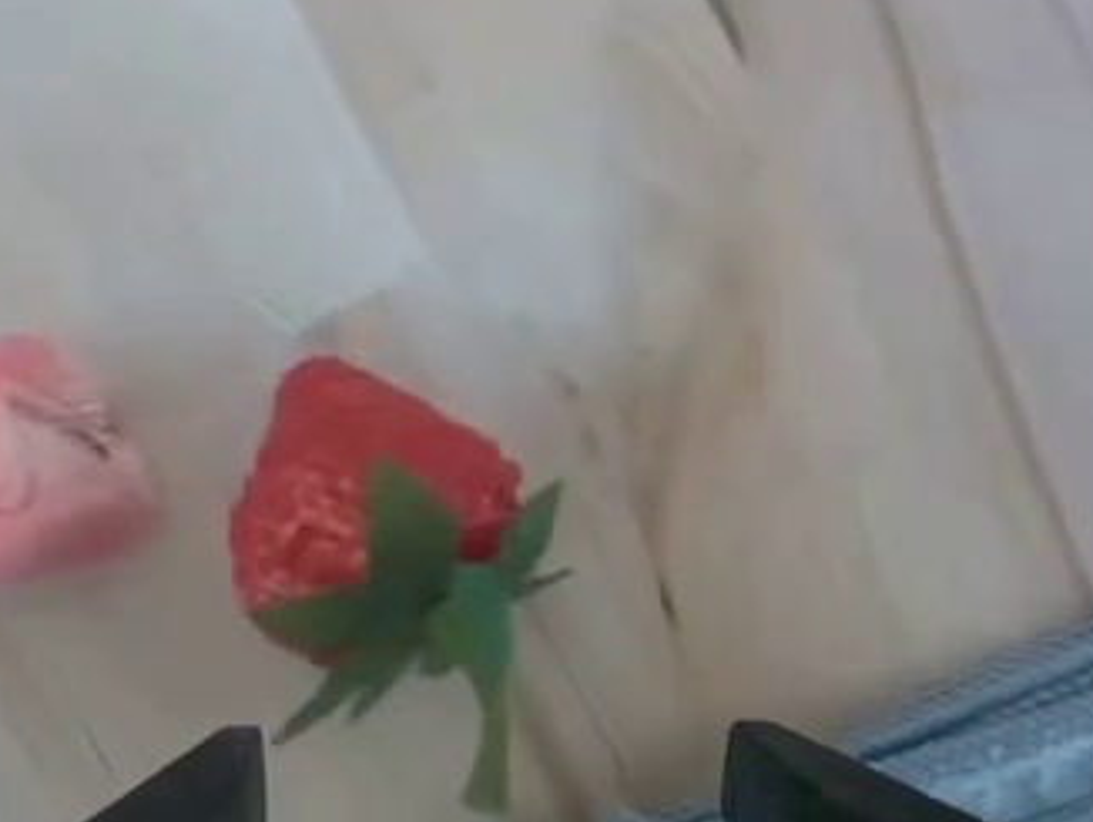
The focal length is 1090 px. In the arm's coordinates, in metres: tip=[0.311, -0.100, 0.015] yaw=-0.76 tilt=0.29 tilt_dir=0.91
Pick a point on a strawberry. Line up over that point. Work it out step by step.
Strawberry: at (377, 518)
Spot straight below the gripper: (484, 703)
Error right in the image: about -0.012 m
Error up in the image: about 0.024 m
Image right, in the arm's axes = (cos(yaw), sin(yaw)) = (cos(-0.76), sin(-0.76)) = (0.725, -0.689)
Image up, in the arm's axes = (-sin(yaw), cos(yaw)) = (0.689, 0.725)
Move = error right * image right + error up * image up = -0.012 * (0.725, -0.689) + 0.024 * (0.689, 0.725) = (0.008, 0.026) m
New position = tip + move = (0.311, -0.100) + (0.008, 0.026) = (0.319, -0.074) m
Distance to move = sqrt(0.008^2 + 0.026^2) = 0.027 m
Lined up already (within 0.02 m)? 0.027 >= 0.02, so no
